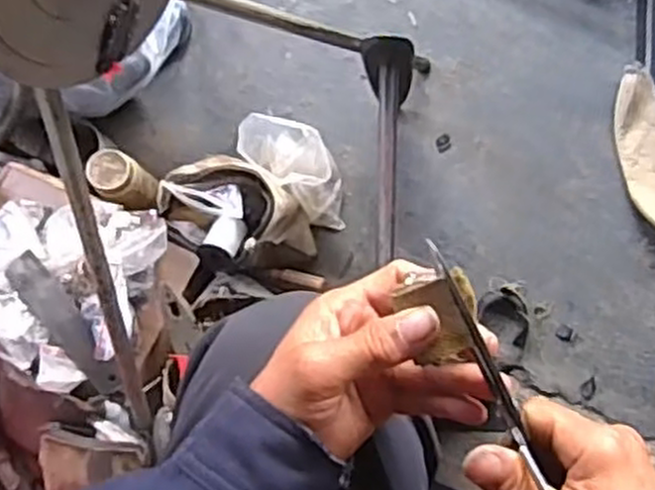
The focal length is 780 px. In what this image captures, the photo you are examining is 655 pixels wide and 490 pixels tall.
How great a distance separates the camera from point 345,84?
2.940ft

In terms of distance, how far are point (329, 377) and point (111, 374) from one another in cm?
45.0

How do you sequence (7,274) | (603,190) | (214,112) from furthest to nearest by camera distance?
(214,112) → (603,190) → (7,274)

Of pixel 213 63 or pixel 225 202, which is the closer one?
pixel 225 202

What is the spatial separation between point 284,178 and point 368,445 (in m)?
0.419

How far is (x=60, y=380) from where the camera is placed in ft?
2.404

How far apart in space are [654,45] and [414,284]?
62.9cm

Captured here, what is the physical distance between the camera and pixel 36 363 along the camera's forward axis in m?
0.726

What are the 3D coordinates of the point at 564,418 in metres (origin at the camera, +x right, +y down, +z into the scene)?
(0.118, 0.086, 0.368)

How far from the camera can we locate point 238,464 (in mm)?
354

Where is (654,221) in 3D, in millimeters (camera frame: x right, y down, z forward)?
(342, -25, 780)

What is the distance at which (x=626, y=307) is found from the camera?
773mm

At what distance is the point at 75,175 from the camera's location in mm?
585

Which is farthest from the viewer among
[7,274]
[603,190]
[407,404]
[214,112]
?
[214,112]

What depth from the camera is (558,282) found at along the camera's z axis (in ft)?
2.608

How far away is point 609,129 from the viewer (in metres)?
0.834

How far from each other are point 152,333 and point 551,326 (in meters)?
0.397

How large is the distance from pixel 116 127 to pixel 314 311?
0.564 m

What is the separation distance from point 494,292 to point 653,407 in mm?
198

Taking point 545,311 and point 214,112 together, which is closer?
point 545,311

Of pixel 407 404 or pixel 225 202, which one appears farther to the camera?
pixel 225 202

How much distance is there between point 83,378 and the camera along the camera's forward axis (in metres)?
0.745

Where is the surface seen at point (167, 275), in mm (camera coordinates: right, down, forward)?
(-150, 33, 780)
